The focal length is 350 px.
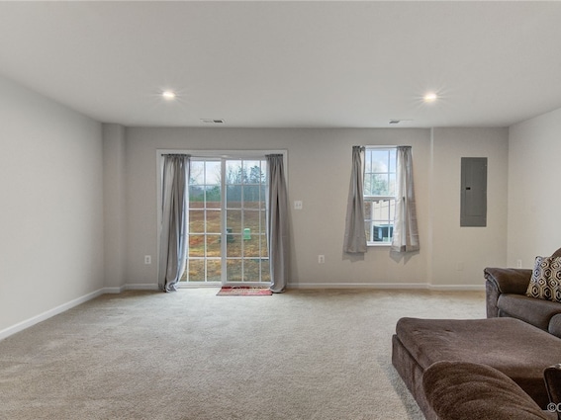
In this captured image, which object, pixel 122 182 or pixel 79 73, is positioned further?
pixel 122 182

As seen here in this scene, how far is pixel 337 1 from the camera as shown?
2.12m

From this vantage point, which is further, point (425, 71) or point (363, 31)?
point (425, 71)

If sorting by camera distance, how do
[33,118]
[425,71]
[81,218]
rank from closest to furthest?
[425,71] < [33,118] < [81,218]

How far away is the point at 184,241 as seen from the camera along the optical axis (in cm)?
550

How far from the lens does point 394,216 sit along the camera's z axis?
5499 mm

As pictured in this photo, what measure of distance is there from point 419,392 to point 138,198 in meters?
4.74

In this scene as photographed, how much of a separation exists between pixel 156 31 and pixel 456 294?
4.89 m

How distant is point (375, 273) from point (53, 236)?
4.34m

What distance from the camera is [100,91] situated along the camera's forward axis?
3826mm

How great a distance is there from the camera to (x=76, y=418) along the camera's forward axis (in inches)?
85.8

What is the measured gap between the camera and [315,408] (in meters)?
2.23

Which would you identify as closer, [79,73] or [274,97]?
[79,73]

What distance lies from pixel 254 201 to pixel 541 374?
4.30 metres

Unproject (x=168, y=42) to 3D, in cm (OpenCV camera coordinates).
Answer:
(-83, -125, 268)

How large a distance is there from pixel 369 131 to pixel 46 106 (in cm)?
425

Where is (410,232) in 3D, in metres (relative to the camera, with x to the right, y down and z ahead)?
(1.98, 0.35, 5.34)

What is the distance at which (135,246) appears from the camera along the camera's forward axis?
5544 millimetres

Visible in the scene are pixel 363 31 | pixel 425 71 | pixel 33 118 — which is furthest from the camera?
pixel 33 118

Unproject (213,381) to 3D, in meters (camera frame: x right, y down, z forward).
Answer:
(-0.49, 1.25, 2.59)

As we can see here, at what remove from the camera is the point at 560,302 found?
295cm

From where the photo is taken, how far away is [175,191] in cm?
543

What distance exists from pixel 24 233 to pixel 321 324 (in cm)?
323
